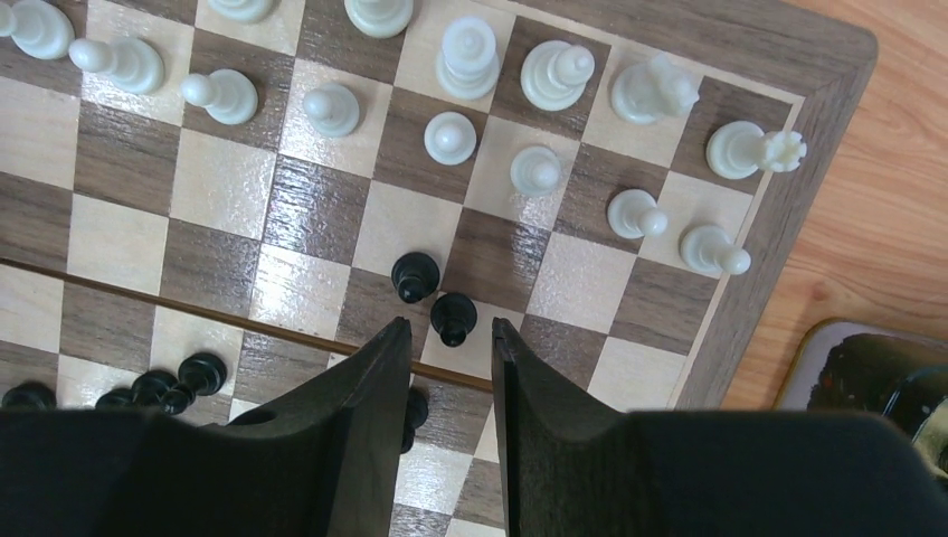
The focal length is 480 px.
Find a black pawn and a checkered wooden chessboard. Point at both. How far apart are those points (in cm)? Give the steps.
Black pawn: at (452, 310), depth: about 15.9 cm
Checkered wooden chessboard: at (252, 220), depth: about 15.7 cm
Difference across the image: about 7.2 cm
Depth difference = 15.9 - 15.7 = 0.2 cm
Distance = sqrt(difference across the image^2 + depth difference^2) = sqrt(7.2^2 + 0.2^2) = 7.2 cm
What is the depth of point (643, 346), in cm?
17.1
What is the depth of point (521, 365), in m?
0.101
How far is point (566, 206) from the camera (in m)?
0.158
